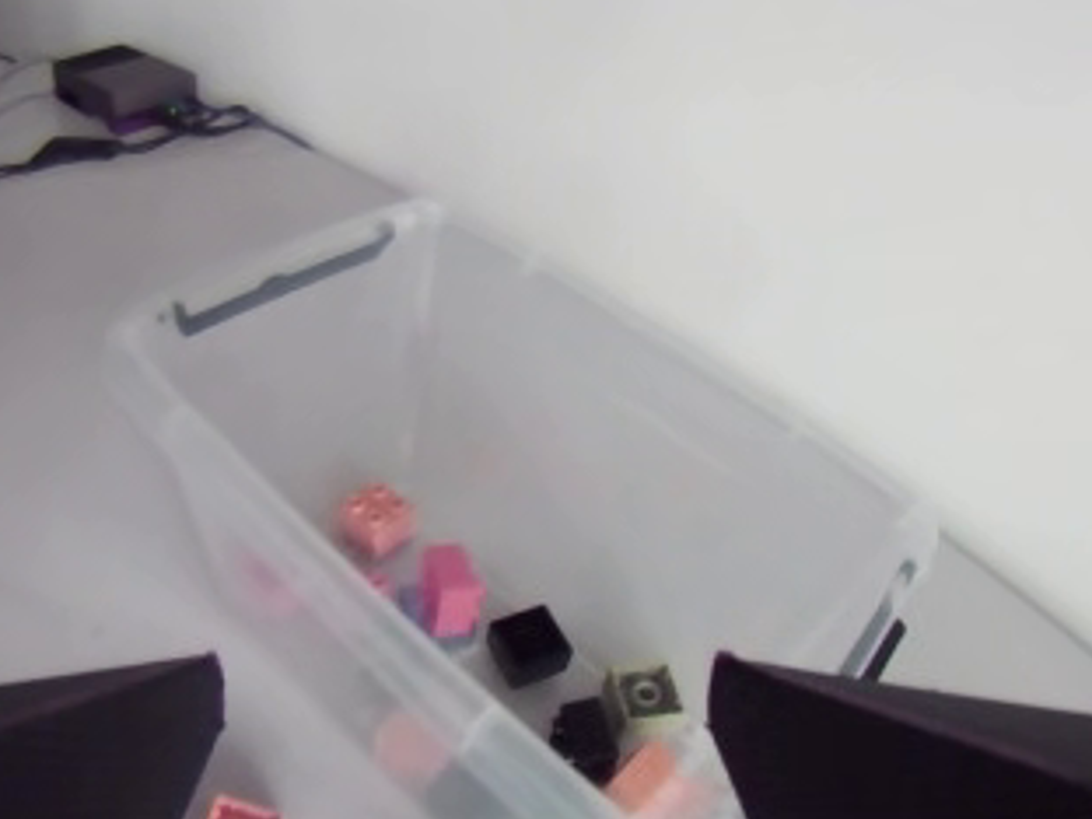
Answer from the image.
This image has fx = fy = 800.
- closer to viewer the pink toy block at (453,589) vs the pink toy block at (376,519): The pink toy block at (453,589).
